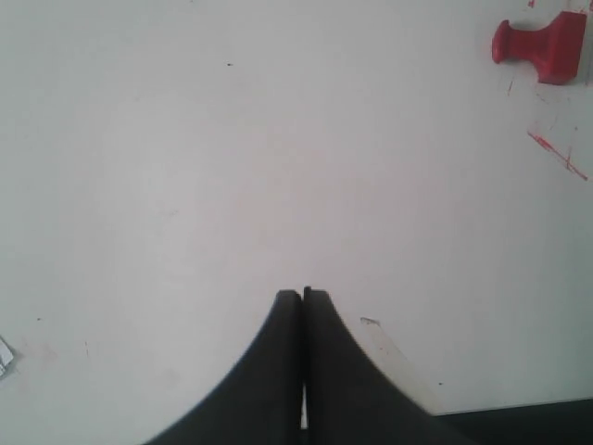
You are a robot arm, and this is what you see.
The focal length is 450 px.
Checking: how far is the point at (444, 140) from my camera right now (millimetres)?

~315 millimetres

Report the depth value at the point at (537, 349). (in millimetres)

~312 millimetres

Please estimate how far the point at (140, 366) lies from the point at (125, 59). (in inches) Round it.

~8 inches

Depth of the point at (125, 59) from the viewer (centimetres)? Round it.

~32 centimetres

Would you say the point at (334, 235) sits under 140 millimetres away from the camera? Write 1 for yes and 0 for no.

0

